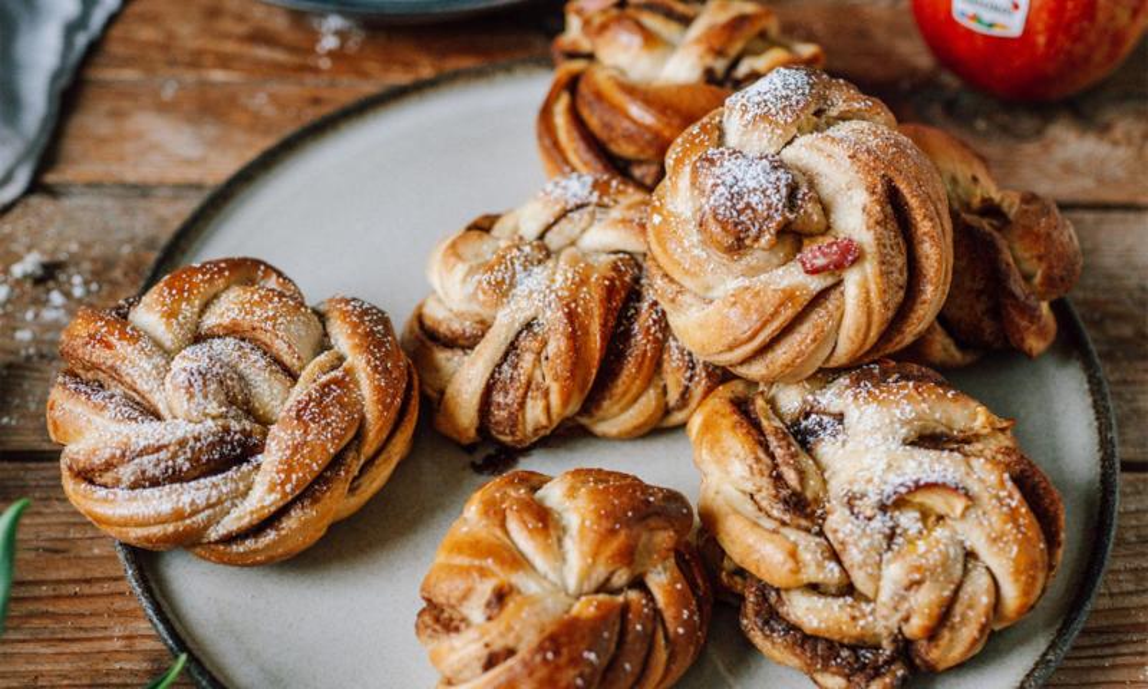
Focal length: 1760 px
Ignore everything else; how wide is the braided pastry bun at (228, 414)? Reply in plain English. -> About 0.098 m across.
